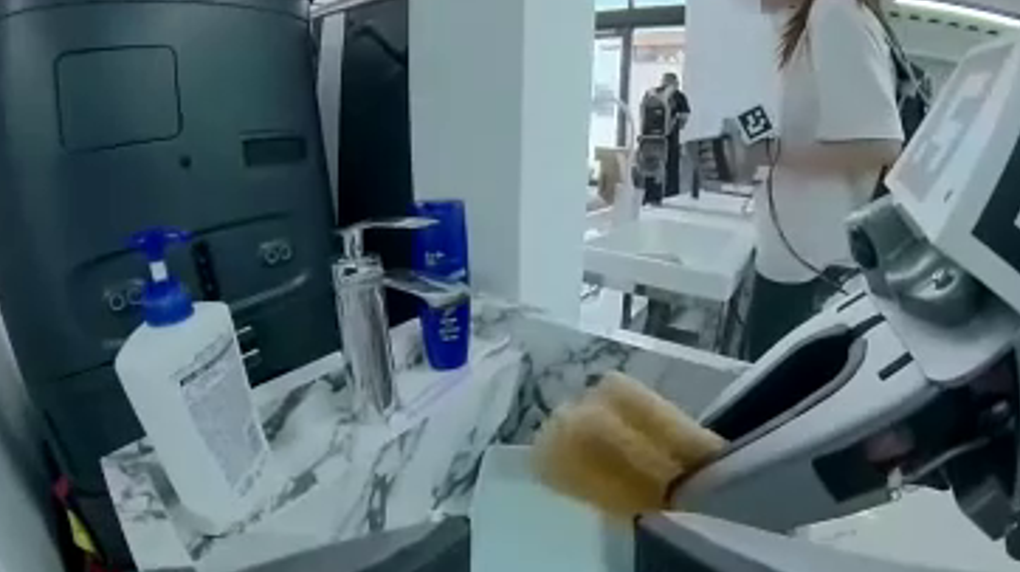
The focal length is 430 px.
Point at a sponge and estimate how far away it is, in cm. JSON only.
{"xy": [612, 449], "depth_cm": 15.9}
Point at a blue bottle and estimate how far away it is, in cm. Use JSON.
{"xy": [438, 243], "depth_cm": 40.3}
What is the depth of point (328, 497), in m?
0.298
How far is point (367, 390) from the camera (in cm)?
35.5
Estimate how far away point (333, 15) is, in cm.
82.5
